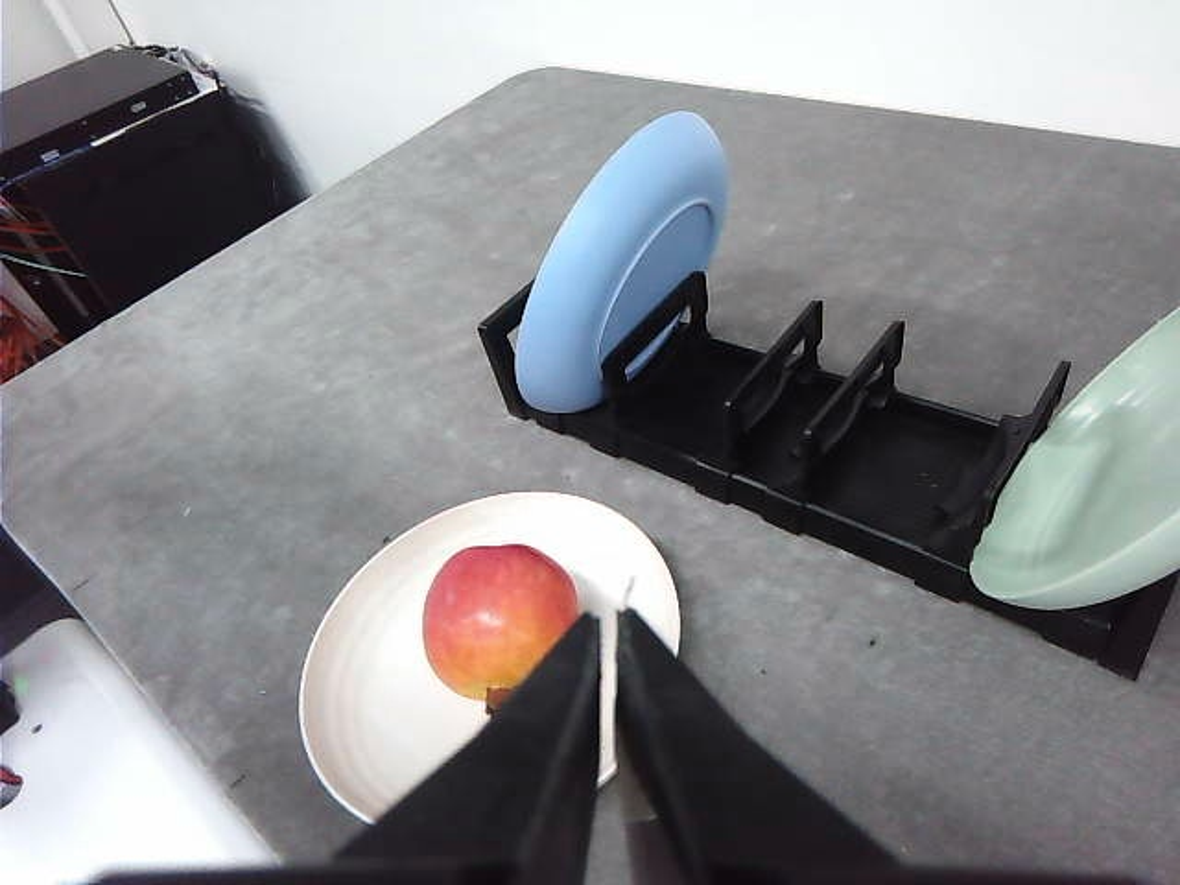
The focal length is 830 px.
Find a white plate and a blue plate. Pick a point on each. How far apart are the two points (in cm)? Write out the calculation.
White plate: at (382, 723), depth ≈ 42.6 cm
Blue plate: at (640, 229), depth ≈ 44.1 cm
Offset across the image ≈ 28.8 cm
Depth offset = 44.1 - 42.6 = 1.5 cm
Total distance = sqrt(offset across the image^2 + depth offset^2) = sqrt(28.8^2 + 1.5^2) = 28.8 cm
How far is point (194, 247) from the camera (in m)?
1.666
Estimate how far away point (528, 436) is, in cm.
57.7
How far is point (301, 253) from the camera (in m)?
0.836
